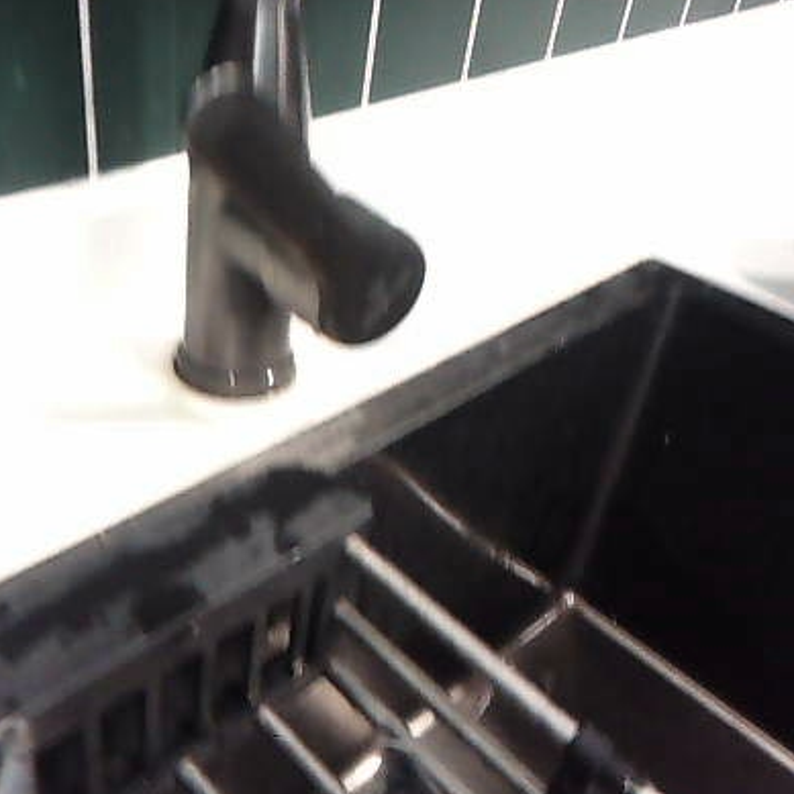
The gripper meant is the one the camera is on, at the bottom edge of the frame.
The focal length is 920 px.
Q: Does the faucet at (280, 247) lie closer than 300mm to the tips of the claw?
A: Yes.
